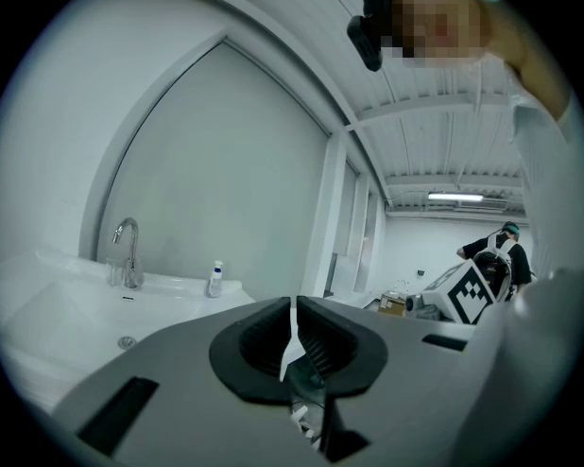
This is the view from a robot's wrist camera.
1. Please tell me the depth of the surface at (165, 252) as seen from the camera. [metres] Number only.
0.60
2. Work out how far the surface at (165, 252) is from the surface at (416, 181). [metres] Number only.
3.71
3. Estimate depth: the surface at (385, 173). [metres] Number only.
2.53
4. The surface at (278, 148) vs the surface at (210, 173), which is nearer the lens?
surface at (210, 173)
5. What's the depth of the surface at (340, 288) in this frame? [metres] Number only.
2.12
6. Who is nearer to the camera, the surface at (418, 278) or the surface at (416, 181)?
surface at (416, 181)
